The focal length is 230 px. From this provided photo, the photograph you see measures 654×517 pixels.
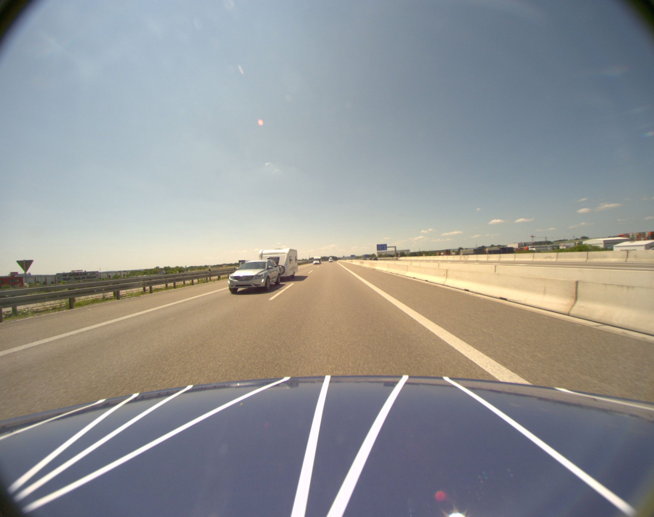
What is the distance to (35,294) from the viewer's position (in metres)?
8.09

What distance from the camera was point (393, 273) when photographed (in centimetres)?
2058

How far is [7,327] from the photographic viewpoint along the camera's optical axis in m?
6.89

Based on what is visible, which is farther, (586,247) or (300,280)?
(586,247)

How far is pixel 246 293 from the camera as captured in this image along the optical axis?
1203cm

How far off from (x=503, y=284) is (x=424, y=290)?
3.40m

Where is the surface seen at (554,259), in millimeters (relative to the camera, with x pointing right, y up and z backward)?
(29273, 216, -29666)

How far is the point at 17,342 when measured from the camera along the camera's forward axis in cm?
541

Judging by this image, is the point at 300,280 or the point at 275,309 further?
the point at 300,280

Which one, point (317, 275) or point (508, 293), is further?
point (317, 275)

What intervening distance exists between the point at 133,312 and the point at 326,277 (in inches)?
525

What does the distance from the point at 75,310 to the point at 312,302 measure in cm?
1005

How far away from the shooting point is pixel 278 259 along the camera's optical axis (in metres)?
17.3

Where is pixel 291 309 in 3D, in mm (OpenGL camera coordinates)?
(-1251, -1623, -7736)

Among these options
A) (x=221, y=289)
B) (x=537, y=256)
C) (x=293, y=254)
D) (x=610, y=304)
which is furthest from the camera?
(x=537, y=256)

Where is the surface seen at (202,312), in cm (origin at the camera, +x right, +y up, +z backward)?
(-426, -174, -777)

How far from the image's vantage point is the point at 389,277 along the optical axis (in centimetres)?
1753

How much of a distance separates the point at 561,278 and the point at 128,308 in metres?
16.0

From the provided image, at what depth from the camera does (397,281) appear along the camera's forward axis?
1502 centimetres

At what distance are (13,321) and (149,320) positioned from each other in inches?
192

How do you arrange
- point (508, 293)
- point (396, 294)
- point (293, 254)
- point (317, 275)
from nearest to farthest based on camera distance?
point (508, 293) < point (396, 294) < point (293, 254) < point (317, 275)

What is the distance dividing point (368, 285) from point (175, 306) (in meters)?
9.55

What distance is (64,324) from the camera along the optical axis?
698 cm
